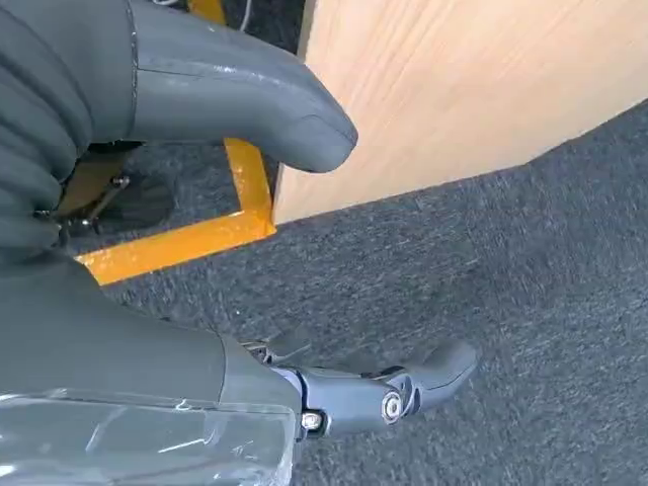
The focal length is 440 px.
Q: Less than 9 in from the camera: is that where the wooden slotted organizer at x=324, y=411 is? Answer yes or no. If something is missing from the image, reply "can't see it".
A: can't see it
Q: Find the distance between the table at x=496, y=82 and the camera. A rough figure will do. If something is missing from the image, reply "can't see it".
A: 17 in
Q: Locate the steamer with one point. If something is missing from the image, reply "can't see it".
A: can't see it
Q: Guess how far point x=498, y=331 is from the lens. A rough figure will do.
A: 34 in
